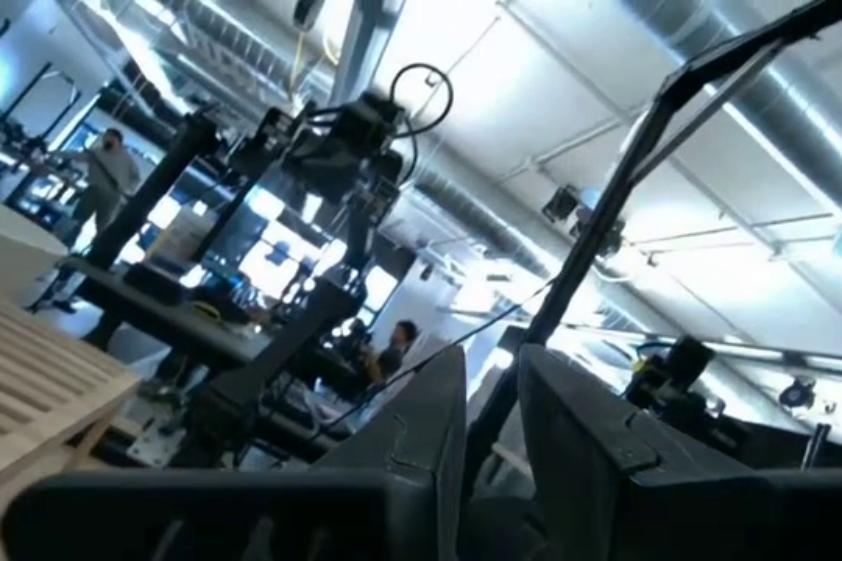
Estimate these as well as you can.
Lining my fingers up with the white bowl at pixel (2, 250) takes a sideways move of 337mm to the left.
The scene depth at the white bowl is 364mm.
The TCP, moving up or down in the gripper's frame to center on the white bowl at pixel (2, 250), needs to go 45mm down.
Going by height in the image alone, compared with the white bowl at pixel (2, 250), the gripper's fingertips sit lower.
